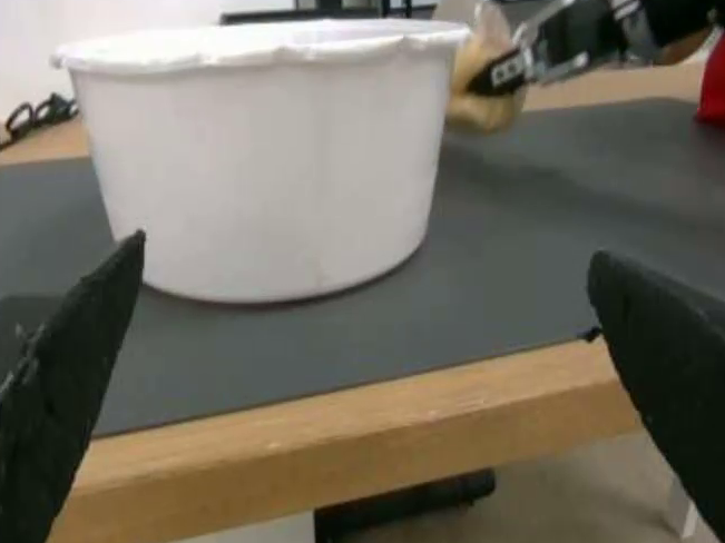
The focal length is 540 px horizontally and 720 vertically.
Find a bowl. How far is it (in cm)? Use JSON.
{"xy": [262, 159], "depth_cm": 23.9}
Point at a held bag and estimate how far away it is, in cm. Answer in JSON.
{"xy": [486, 112], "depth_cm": 43.5}
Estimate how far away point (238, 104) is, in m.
0.228
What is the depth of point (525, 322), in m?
0.254
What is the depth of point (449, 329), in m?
0.250
